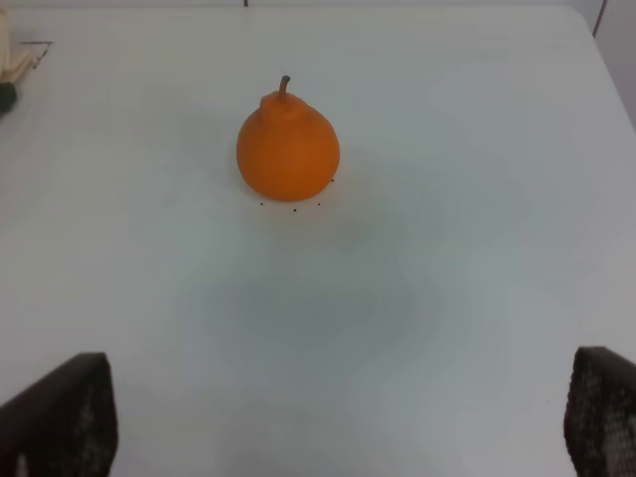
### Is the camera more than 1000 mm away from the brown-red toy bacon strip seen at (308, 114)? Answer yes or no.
I can't find the brown-red toy bacon strip in this picture.

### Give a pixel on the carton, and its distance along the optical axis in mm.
I can't tell, because I don't see any carton.

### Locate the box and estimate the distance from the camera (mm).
I can't tell, because I don't see any box.

